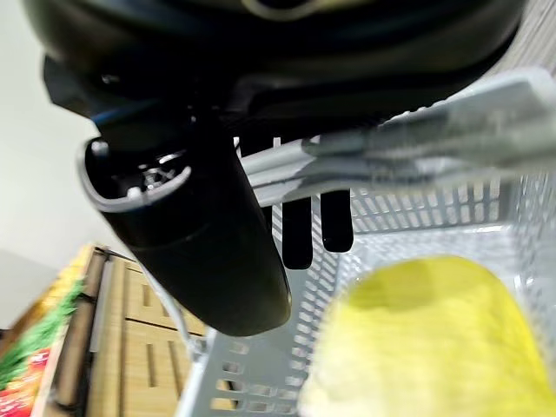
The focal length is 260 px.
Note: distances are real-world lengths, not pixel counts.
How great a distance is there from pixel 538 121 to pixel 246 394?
274mm

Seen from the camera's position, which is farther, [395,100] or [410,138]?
[410,138]

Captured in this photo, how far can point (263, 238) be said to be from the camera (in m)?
0.070

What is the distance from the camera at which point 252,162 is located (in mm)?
103

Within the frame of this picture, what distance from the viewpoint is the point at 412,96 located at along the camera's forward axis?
60mm

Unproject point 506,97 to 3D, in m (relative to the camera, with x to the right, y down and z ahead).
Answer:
(0.084, -0.043, 0.095)

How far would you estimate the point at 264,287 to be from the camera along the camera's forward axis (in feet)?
0.248

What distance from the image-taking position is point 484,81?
0.103m

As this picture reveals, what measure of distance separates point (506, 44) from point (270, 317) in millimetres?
93

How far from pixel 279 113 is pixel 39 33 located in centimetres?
4.4

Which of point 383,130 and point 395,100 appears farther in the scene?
point 383,130

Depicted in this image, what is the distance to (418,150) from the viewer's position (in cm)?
9.9

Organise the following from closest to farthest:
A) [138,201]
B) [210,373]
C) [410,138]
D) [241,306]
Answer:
1. [138,201]
2. [241,306]
3. [410,138]
4. [210,373]

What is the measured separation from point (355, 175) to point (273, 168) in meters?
0.031

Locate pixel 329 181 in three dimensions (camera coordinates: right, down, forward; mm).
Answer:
(20, -13, 101)

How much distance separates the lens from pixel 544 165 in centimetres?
9.8

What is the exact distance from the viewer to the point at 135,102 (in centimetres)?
4.9

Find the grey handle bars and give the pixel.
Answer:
(408,143)
